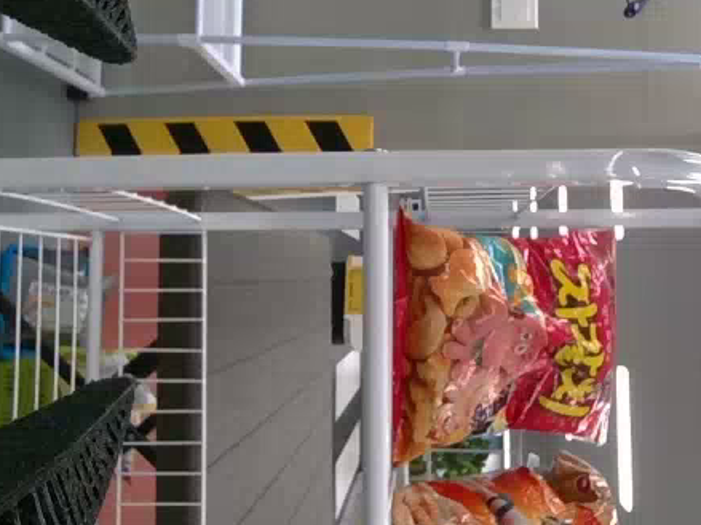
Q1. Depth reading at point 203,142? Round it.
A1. 1.7 m

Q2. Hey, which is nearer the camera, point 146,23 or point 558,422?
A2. point 558,422

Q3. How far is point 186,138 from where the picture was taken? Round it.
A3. 1.7 m

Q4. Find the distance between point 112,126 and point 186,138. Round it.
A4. 0.2 m

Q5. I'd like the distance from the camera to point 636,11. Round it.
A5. 1.5 m

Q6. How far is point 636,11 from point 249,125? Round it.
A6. 1.0 m

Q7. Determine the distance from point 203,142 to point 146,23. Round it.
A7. 0.4 m

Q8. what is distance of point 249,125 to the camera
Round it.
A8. 1.6 m

